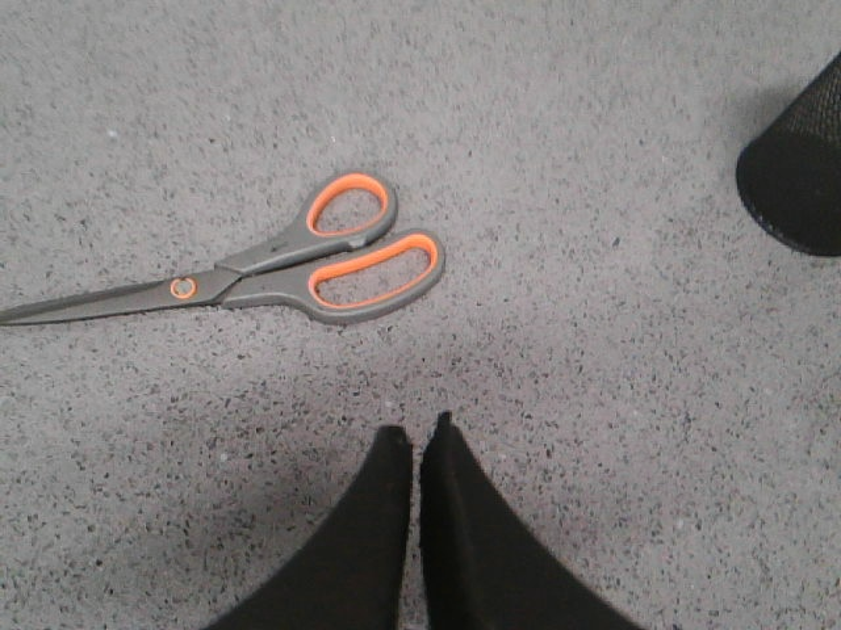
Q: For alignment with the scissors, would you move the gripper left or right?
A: left
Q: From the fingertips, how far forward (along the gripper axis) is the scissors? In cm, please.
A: 19.3 centimetres
